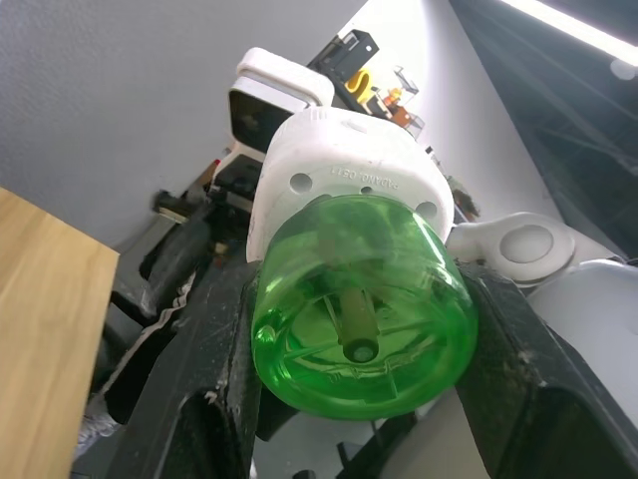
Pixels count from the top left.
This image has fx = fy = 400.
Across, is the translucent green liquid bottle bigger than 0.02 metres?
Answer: yep
